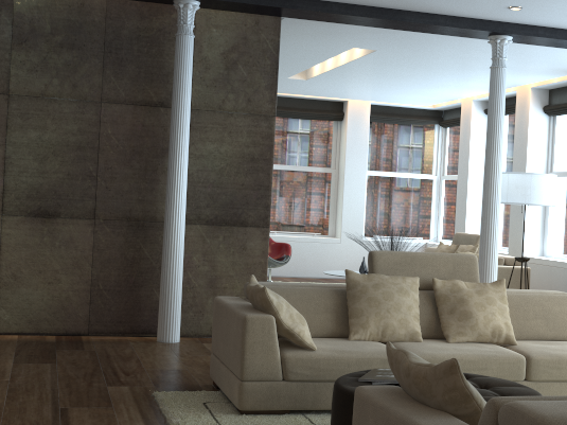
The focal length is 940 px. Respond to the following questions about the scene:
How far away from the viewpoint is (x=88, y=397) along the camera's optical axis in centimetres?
569

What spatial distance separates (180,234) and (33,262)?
1254mm

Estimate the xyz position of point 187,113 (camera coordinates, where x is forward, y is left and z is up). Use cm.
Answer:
(799, 81, 83)

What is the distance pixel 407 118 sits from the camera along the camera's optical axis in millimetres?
16183

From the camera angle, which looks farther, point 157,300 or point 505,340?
point 157,300

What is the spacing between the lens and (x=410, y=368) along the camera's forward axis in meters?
3.09

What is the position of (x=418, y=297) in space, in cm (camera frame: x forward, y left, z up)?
(613, -88, -56)

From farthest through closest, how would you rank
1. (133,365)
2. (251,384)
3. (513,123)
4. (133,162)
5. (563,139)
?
(513,123) > (563,139) > (133,162) > (133,365) > (251,384)

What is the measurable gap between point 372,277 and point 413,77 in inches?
272

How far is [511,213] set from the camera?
43.3 feet

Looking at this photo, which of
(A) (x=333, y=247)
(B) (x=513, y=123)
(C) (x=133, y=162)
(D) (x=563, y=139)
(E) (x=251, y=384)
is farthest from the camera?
(A) (x=333, y=247)

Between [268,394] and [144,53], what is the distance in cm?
387

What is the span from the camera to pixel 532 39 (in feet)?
28.8

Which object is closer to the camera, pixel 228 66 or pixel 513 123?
pixel 228 66

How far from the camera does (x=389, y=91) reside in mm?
14175

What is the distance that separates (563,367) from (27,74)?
4916 mm

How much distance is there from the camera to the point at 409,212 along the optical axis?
53.7 feet

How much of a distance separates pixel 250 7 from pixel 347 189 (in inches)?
310

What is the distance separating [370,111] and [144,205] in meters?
8.49

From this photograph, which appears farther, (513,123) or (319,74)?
(513,123)

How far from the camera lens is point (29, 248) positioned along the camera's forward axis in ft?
26.2

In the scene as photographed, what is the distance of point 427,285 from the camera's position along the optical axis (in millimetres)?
6316

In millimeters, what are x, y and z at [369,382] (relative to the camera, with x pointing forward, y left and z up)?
(4713, -432, -851)
